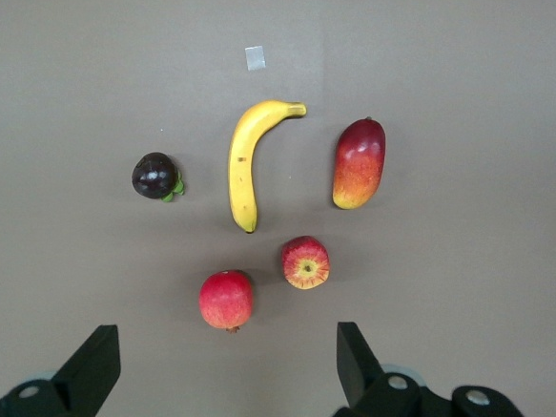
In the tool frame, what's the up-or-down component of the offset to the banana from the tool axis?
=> Up by 13.5cm
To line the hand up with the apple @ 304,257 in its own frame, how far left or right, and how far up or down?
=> Right by 7.6cm, down by 5.0cm
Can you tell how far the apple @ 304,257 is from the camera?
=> 48.3cm
